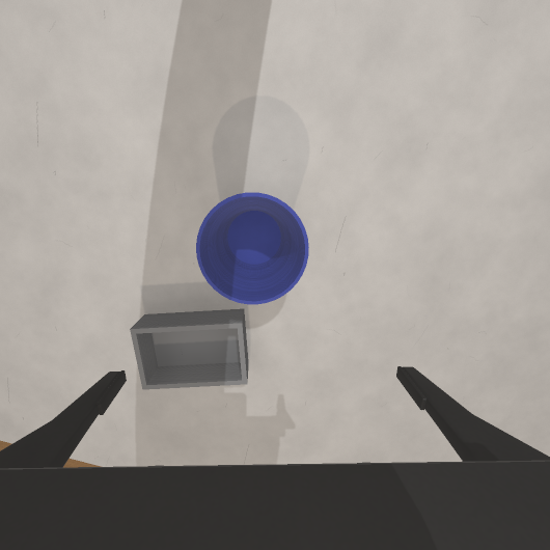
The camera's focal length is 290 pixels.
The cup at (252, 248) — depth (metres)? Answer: 0.321
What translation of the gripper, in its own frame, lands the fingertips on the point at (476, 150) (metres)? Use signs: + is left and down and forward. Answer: (-0.219, -0.095, 0.239)
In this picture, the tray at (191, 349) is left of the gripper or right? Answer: left
